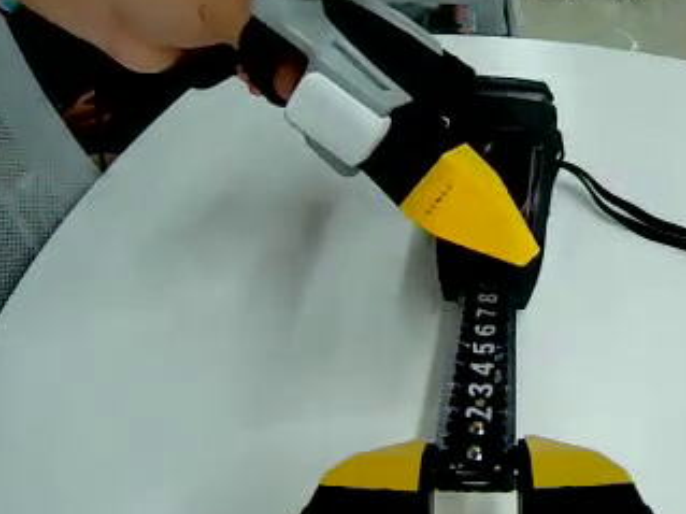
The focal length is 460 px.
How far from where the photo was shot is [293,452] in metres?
0.167

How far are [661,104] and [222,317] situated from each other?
381mm

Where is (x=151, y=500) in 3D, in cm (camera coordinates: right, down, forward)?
(-8.7, 9.8, 15.9)

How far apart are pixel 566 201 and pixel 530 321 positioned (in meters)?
0.093

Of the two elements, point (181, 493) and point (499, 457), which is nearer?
point (499, 457)

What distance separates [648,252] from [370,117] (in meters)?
0.164

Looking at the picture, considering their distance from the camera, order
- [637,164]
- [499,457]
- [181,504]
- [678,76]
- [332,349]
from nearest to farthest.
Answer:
[499,457] < [181,504] < [332,349] < [637,164] < [678,76]

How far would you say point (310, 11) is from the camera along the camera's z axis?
0.542ft

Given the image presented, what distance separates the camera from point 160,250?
0.872ft

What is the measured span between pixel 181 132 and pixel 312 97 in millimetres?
257

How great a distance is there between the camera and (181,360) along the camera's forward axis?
0.678 ft

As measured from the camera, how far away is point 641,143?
270 mm

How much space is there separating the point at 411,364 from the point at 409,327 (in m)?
0.019

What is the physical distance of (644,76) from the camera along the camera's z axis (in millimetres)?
350

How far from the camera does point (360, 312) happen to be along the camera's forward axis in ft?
0.686

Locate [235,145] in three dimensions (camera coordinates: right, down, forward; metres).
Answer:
(-0.086, -0.083, 0.338)

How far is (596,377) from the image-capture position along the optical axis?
0.161m

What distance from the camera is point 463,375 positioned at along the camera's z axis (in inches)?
5.32

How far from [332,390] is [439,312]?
0.197ft

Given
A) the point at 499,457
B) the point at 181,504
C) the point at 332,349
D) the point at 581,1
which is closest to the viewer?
the point at 499,457

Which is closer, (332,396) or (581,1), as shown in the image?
(332,396)

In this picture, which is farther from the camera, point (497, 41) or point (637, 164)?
point (497, 41)

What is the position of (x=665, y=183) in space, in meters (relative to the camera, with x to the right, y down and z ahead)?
(0.204, -0.046, 0.234)
